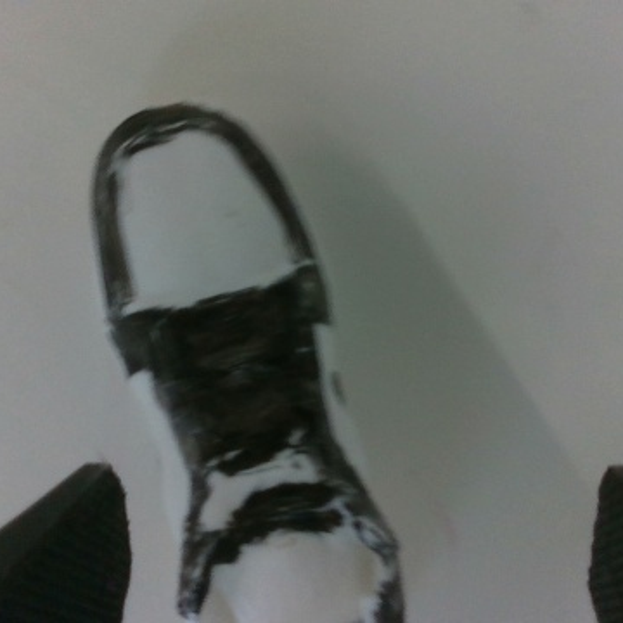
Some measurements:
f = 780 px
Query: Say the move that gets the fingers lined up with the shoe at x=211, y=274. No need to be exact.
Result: left 0.03 meters, up 0.02 meters
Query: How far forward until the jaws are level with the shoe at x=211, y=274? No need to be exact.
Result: 0.07 meters
